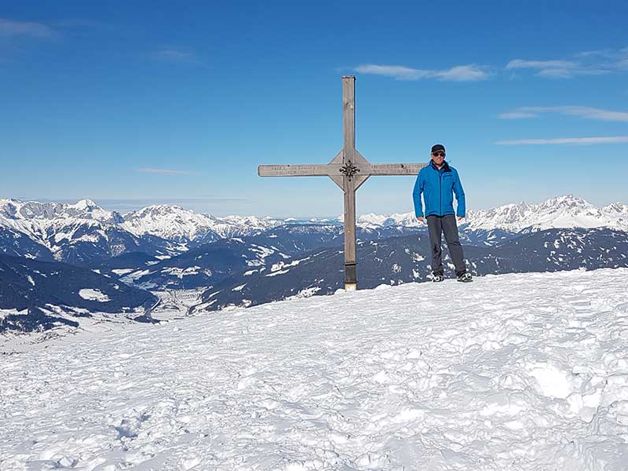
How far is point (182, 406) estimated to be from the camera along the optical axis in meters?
5.93

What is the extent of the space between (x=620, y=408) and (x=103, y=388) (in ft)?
22.6

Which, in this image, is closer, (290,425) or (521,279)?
(290,425)

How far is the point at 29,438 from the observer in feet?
17.6

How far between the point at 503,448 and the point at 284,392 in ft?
9.61

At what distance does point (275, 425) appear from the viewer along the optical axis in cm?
513

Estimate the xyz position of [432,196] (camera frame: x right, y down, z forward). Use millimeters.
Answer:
(3331, -1092, 12496)

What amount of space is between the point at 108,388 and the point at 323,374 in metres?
3.29

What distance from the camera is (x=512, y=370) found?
552 cm

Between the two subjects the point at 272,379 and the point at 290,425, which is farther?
the point at 272,379

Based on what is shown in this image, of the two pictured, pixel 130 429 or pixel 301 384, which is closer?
pixel 130 429

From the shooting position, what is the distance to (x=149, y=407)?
19.7ft

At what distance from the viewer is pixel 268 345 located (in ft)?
28.5

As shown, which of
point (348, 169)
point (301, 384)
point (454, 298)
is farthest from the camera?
point (348, 169)

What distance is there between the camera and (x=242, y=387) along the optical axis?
6486mm

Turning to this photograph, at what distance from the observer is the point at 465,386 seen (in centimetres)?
546

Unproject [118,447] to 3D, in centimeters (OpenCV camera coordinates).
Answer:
(-204, 224, 490)

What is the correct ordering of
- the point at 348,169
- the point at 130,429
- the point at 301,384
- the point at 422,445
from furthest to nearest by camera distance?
the point at 348,169 → the point at 301,384 → the point at 130,429 → the point at 422,445

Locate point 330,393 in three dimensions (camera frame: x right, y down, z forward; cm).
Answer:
(22, 208, 594)

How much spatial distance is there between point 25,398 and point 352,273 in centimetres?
914

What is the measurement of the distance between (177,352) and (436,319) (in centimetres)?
499

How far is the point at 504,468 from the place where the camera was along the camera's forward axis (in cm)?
398

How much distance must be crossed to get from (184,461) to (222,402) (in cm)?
149
